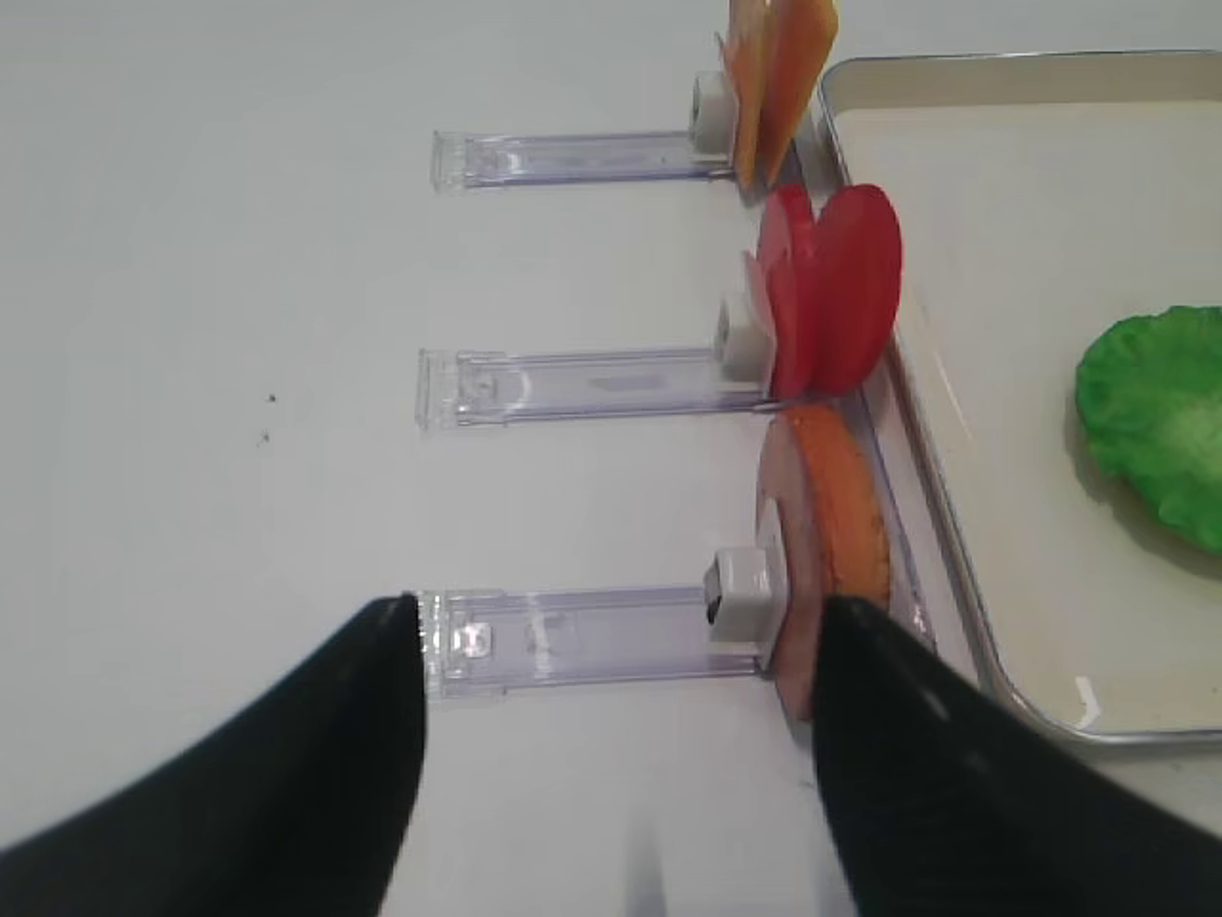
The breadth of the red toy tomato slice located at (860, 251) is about 3.0 cm.
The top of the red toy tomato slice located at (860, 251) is 7.9 cm above the work surface.
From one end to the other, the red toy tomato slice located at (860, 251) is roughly 7.8 cm.
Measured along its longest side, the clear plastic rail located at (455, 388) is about 14.5 cm.
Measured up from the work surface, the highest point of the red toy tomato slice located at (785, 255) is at 7.9 cm.
